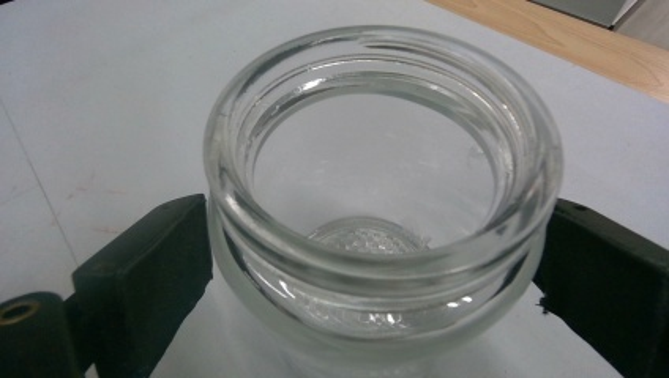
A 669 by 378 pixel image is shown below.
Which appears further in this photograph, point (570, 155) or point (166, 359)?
point (570, 155)

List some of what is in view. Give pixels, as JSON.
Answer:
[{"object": "clear glass jar", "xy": [382, 196]}]

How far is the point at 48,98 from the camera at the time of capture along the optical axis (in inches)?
8.96

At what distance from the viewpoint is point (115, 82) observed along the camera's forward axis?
0.236 meters

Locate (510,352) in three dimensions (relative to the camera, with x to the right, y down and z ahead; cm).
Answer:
(6.7, 6.2, 12.8)

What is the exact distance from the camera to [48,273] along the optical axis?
155 mm

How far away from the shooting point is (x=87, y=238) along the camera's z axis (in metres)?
0.165

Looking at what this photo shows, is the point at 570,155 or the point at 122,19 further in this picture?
the point at 122,19

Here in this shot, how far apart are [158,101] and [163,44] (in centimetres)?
6.7

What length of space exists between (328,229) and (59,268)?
125 mm

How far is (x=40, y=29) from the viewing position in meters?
0.277

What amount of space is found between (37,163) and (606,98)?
1.106 feet

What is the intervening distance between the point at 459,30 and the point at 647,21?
128.7 centimetres

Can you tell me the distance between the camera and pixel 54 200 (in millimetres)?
179

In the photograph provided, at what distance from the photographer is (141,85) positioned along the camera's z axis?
0.232m

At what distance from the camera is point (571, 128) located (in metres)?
0.193

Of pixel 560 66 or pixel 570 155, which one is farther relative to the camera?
pixel 560 66

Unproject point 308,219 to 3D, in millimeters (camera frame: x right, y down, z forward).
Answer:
(-12, 15, 164)
